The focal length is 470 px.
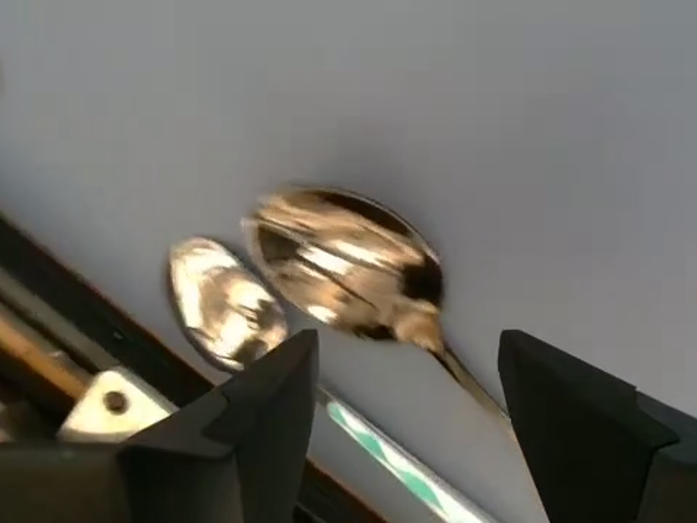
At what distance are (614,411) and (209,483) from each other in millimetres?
55

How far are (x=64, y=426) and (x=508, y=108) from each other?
17.9cm

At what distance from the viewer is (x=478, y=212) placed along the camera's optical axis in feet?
0.451

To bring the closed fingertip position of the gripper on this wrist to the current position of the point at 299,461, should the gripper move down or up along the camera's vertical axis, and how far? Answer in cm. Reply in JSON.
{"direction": "down", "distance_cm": 1.7}

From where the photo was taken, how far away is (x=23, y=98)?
0.150 metres

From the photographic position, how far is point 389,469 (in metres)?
0.173

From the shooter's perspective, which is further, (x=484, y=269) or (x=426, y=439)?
(x=426, y=439)

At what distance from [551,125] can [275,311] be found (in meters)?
0.098

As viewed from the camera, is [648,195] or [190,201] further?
[190,201]

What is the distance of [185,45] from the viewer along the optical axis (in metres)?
0.136

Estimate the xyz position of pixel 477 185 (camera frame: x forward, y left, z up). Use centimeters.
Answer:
(13.5, -3.7, 2.2)

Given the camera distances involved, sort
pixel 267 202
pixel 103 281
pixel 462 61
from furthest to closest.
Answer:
pixel 103 281, pixel 267 202, pixel 462 61

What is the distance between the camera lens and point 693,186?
0.410ft

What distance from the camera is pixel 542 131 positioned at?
0.127 m

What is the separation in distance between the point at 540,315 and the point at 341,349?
0.066 m

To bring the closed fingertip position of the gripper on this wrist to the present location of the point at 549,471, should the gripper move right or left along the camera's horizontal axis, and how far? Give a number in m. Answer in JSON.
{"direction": "right", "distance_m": 0.022}

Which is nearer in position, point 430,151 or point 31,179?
point 430,151

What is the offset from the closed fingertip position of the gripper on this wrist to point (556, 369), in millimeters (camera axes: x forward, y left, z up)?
(-28, -23, 1)

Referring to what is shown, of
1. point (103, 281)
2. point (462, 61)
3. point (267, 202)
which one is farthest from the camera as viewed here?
point (103, 281)

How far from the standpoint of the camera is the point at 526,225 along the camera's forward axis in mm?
136

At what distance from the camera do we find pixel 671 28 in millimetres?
114

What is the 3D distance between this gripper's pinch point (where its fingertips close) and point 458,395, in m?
0.062

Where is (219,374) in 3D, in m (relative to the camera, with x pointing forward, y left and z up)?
(0.168, 0.045, -0.040)

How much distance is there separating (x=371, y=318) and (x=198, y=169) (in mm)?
71

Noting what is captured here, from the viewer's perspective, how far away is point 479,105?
128mm

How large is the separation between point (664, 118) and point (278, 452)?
0.125 metres

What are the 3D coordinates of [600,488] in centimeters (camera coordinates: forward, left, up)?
(6.7, -3.7, -3.3)
